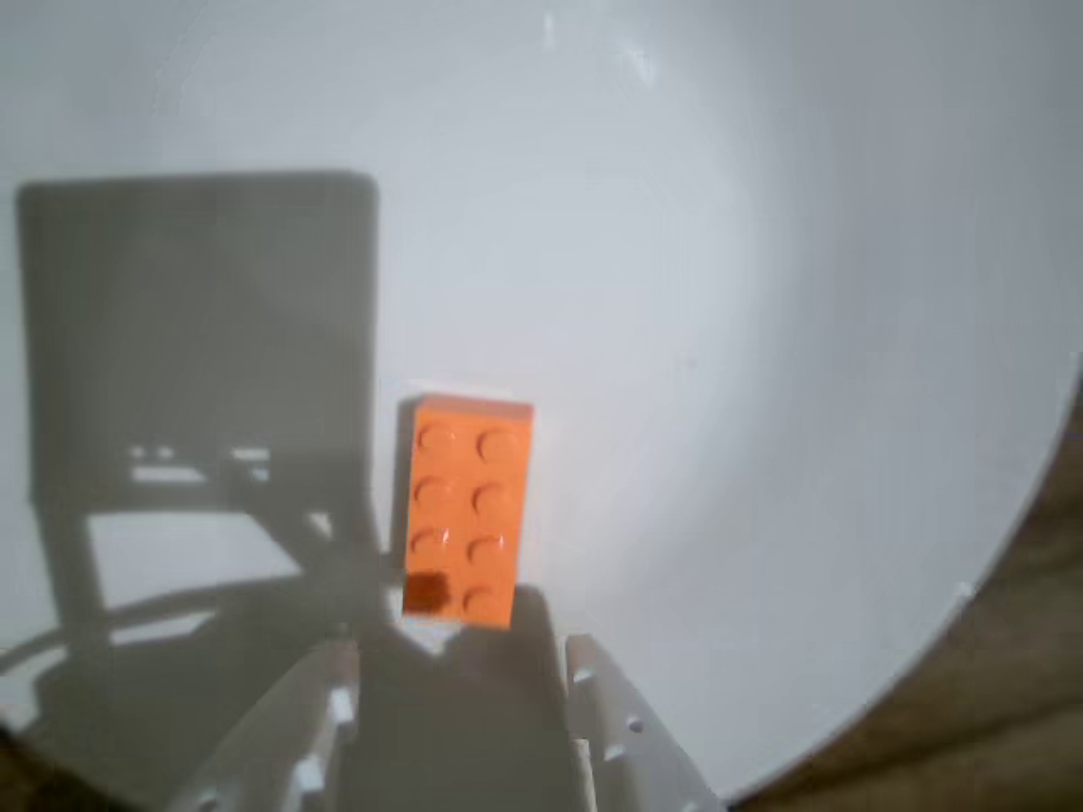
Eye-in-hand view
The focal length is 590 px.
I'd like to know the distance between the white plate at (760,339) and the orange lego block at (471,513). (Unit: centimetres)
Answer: My estimate is 5.8 cm.
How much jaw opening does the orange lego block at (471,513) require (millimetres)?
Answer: Probably around 20 mm.
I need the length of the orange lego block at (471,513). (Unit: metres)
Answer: Roughly 0.039 m.
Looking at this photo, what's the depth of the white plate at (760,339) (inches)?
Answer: 4.0 in or so.
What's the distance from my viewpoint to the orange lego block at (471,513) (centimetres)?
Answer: Close to 10.2 cm.
